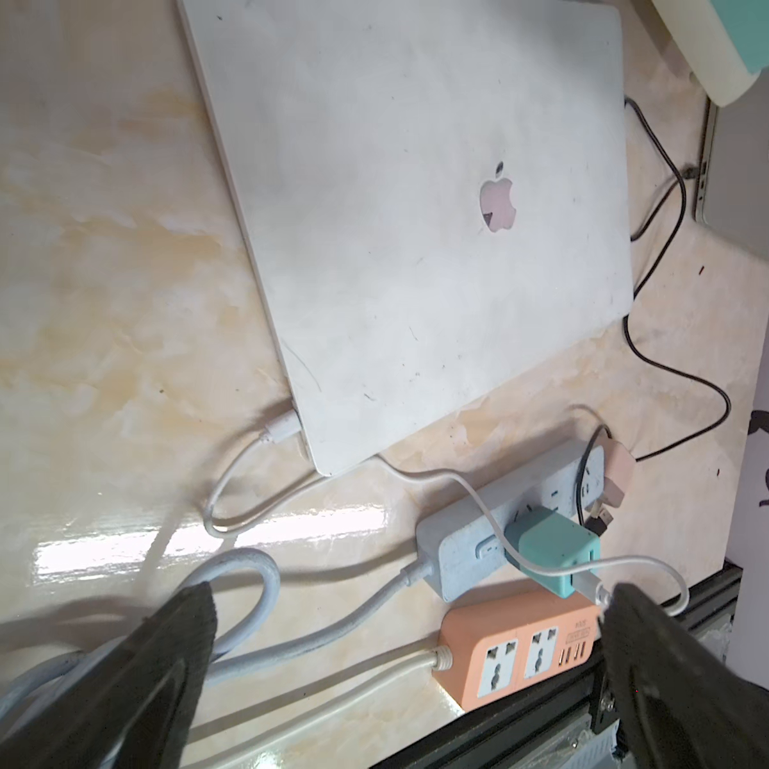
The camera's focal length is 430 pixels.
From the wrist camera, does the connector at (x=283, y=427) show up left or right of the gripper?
Aligning the TCP with the connector at (x=283, y=427) requires a shift to the left.

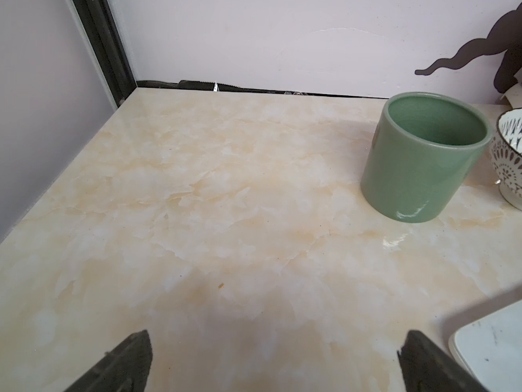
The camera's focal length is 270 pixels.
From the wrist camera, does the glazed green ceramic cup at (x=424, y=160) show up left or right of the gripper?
Aligning the TCP with the glazed green ceramic cup at (x=424, y=160) requires a shift to the right.

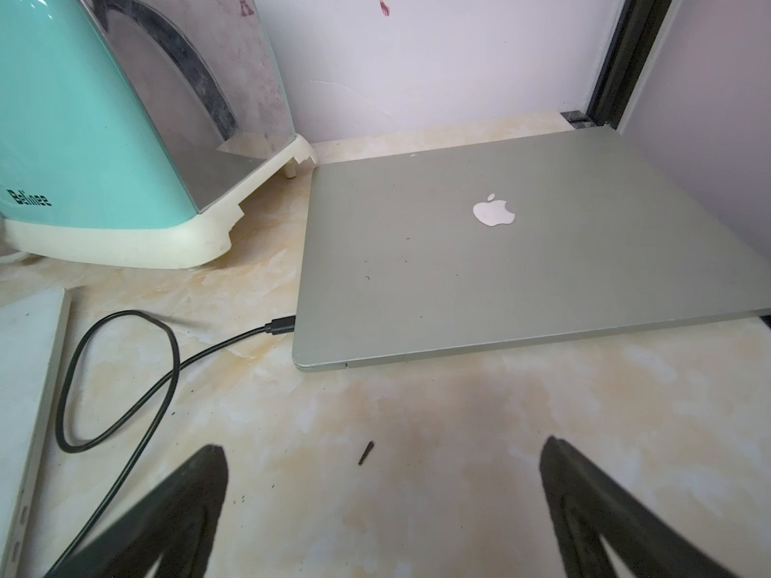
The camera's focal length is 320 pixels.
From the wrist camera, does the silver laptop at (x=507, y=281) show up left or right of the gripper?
Aligning the TCP with the silver laptop at (x=507, y=281) requires a shift to the right.

